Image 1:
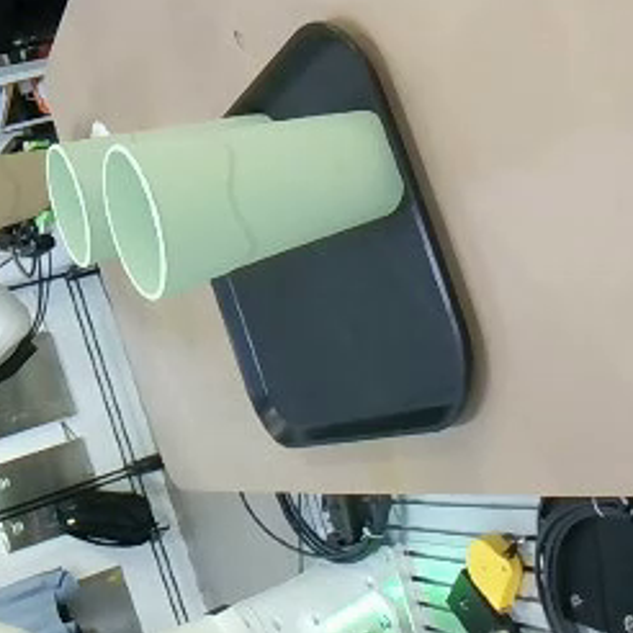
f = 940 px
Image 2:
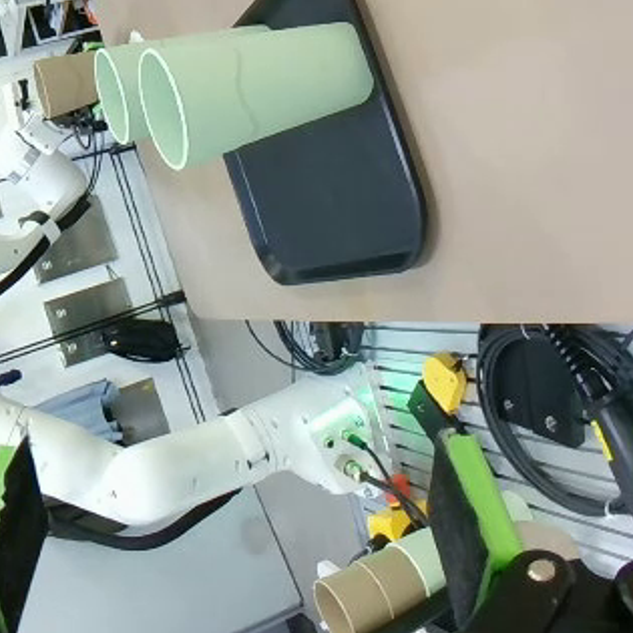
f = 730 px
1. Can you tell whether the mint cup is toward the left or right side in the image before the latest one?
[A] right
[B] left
[B] left
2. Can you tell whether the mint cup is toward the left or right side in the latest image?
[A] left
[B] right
[A] left
